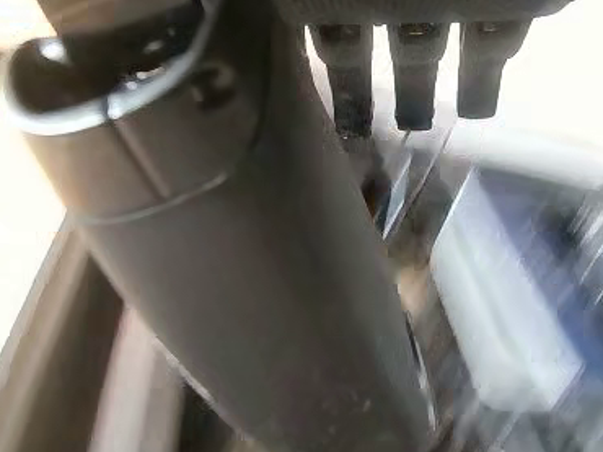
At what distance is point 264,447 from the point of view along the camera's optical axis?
98 millimetres

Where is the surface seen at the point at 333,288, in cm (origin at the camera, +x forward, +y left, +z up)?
(7.4, -0.5, -0.9)

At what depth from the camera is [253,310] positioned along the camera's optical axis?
0.072 metres

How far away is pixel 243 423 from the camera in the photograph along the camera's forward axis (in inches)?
3.60

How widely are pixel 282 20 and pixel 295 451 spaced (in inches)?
3.03

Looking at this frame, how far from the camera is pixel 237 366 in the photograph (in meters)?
0.081

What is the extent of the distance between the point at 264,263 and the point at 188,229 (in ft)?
0.035

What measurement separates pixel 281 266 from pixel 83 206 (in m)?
0.026

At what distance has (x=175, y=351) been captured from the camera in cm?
8.5

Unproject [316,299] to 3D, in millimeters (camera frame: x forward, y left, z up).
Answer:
(73, -2, -11)

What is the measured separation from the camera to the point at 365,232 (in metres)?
0.084

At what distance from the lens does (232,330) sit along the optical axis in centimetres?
7.5

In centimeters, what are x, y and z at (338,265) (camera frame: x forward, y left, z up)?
(7.4, -0.6, -0.6)

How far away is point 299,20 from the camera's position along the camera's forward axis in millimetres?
72

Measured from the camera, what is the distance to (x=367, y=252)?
0.083 metres

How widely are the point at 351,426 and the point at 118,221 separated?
0.058 meters
